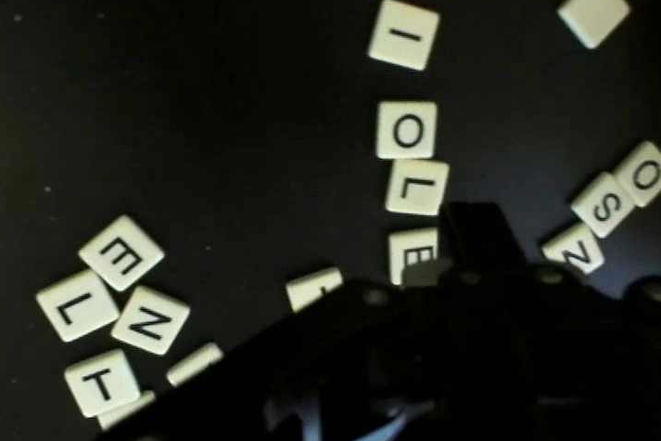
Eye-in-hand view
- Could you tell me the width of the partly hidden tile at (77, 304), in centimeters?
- Somewhere near 2.0 cm.
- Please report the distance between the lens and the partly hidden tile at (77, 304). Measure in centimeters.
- Close to 21.8 cm.
